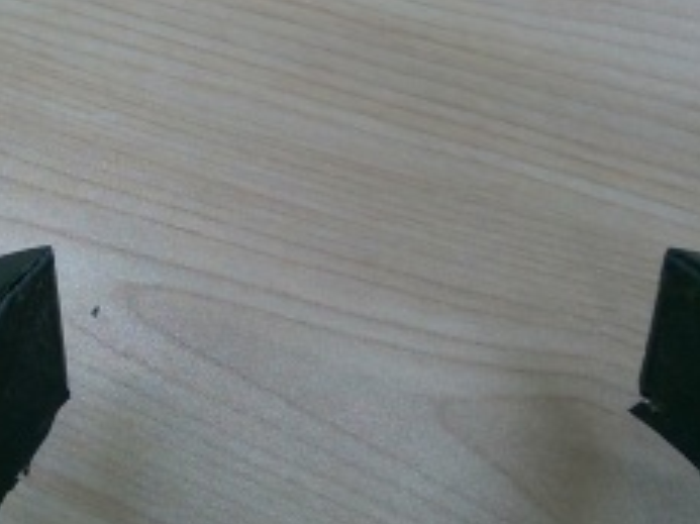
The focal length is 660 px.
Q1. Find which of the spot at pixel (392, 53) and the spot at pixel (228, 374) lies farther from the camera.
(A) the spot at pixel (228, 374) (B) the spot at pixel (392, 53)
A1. B

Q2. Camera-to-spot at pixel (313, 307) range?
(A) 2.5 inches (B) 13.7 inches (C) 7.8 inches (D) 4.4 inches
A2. D

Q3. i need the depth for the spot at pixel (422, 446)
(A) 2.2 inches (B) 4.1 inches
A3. B

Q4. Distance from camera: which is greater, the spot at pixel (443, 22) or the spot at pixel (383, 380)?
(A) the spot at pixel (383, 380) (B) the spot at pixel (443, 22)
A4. B

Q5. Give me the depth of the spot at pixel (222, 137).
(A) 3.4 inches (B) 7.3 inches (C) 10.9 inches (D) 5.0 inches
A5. D

